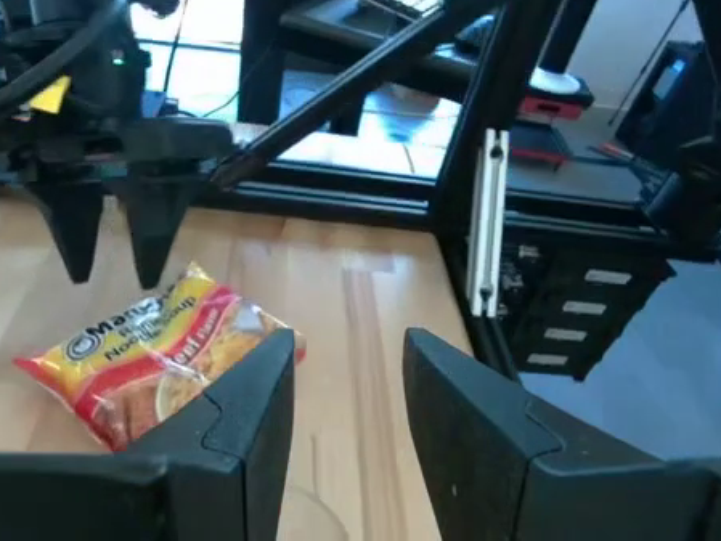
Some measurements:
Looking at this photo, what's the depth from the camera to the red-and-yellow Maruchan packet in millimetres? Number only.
305

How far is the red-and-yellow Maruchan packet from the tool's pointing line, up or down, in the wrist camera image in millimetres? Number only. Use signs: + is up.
-111

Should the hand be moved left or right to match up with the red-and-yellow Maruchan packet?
left

